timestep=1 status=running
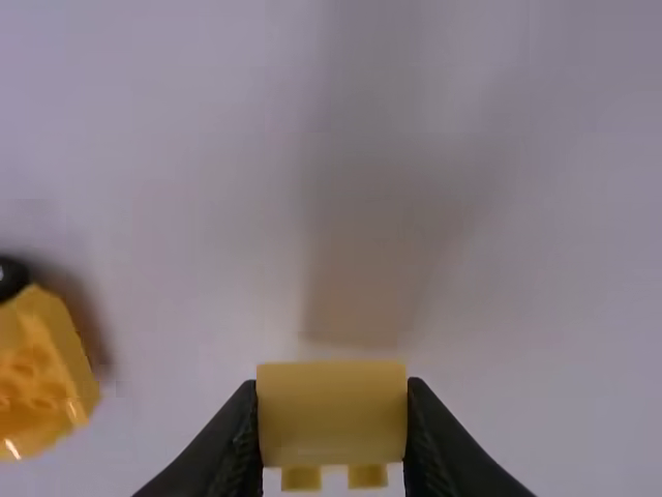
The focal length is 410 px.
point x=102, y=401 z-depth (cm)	16
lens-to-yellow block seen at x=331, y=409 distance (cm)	8
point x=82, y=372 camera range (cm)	13
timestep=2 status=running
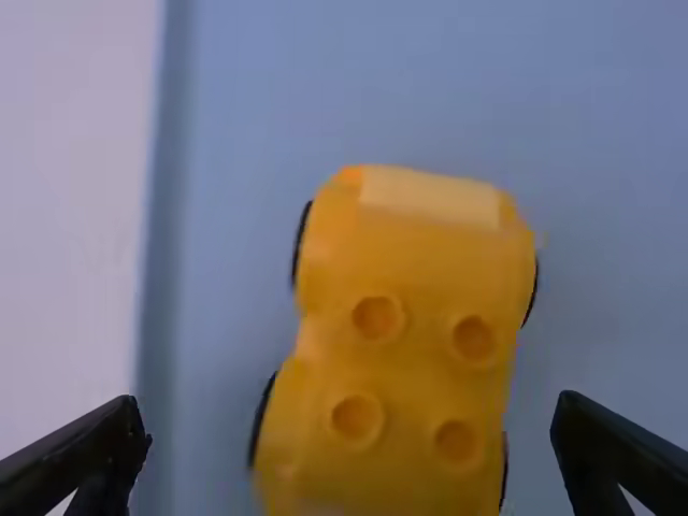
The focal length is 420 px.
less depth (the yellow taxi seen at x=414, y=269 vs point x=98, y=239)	yellow taxi seen at x=414, y=269
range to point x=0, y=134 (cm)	15
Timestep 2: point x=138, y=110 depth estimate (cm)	15
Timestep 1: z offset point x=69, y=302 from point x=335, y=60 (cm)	4
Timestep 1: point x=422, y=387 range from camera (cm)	9
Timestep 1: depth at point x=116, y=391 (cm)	16
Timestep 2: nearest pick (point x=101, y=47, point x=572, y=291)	point x=572, y=291
